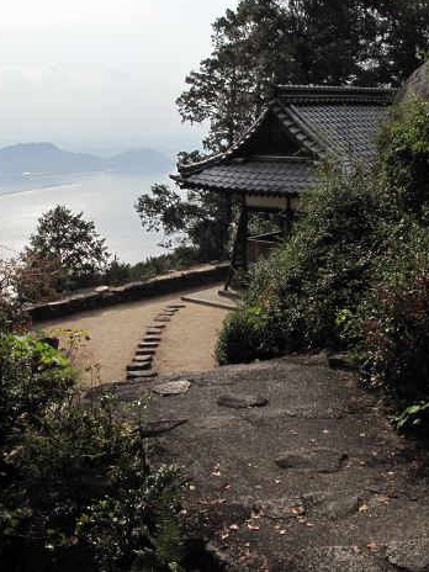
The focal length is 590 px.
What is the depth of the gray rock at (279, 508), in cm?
370.7
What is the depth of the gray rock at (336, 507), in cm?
369.7
